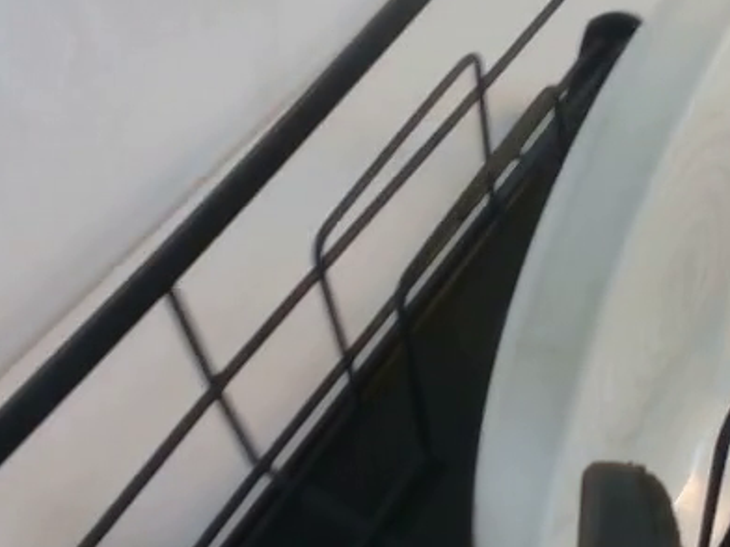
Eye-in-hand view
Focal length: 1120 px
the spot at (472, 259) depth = 42.4 cm.
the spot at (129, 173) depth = 48.1 cm.
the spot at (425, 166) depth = 47.3 cm.
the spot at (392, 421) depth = 38.8 cm.
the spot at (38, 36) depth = 42.6 cm.
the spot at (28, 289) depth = 46.2 cm.
